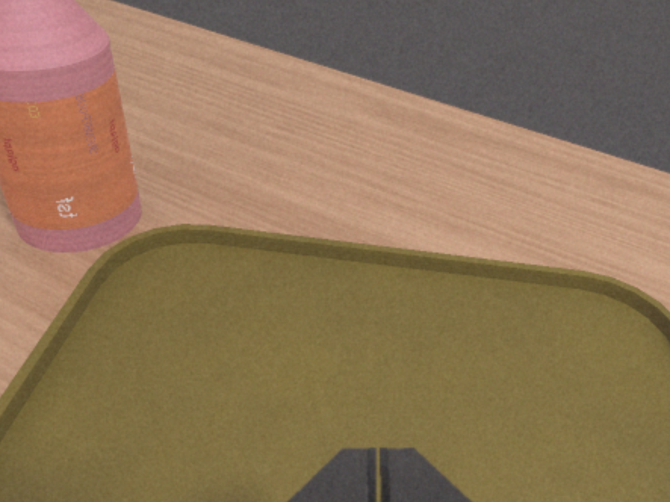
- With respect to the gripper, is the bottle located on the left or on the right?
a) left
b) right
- a) left
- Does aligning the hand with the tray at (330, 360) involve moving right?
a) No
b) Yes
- a) No
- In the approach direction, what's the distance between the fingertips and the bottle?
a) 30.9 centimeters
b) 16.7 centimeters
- b) 16.7 centimeters
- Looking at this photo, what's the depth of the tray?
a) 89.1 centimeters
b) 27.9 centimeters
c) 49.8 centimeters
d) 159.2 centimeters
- b) 27.9 centimeters
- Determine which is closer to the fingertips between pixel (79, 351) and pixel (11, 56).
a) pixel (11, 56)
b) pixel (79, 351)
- b) pixel (79, 351)
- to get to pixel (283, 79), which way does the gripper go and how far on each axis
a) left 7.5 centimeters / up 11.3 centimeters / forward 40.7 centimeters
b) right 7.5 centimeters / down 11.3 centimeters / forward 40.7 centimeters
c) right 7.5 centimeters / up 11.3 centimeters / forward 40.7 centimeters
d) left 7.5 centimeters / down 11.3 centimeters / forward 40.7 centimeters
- a) left 7.5 centimeters / up 11.3 centimeters / forward 40.7 centimeters
